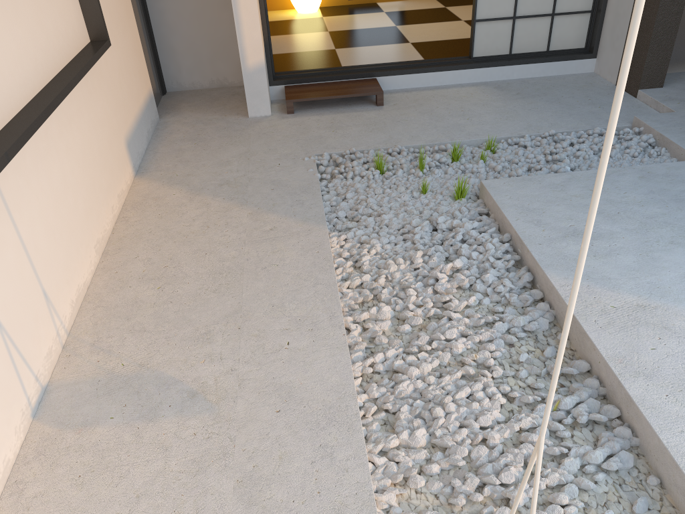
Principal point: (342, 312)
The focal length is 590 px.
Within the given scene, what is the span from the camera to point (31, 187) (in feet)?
7.00

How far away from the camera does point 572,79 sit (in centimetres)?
455

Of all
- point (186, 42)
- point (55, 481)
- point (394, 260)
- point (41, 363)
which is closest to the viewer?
point (55, 481)

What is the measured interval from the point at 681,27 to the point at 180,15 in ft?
12.2

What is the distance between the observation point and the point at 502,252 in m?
2.67

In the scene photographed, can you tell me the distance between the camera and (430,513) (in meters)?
1.64

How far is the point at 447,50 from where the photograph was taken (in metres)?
4.92

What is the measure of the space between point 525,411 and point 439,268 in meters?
0.83

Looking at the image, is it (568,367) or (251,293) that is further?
(251,293)

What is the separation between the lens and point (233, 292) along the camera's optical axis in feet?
8.19

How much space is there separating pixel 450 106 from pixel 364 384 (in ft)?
9.26

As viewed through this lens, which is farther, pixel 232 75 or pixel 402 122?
pixel 232 75

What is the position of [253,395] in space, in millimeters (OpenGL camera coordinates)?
(-302, -281, -1997)

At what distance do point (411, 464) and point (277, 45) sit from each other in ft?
15.3

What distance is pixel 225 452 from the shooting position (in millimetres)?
1811

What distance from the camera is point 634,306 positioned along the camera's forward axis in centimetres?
218

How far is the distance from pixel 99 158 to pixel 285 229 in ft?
3.22

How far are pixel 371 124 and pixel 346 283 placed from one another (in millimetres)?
1880

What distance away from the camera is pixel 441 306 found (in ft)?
7.92

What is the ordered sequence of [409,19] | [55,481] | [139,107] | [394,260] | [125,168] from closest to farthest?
[55,481], [394,260], [125,168], [139,107], [409,19]

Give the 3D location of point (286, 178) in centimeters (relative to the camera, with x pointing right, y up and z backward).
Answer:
(-32, 77, -338)

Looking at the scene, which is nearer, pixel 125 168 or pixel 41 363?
pixel 41 363

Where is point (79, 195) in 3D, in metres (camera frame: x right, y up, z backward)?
(-1.16, 0.52, -2.59)
